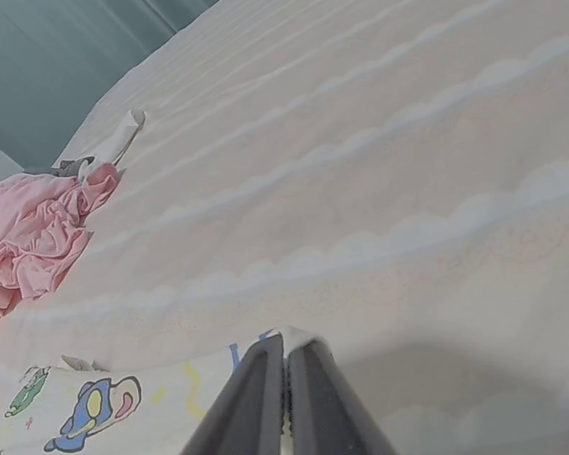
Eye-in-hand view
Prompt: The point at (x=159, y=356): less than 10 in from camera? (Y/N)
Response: Y.

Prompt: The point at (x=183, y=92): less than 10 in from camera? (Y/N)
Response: N.

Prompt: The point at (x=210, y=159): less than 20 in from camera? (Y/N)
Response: Y.

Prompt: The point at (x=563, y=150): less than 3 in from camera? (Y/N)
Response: N.

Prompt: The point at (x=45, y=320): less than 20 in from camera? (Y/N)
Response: Y.

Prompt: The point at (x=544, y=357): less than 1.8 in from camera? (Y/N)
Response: N.

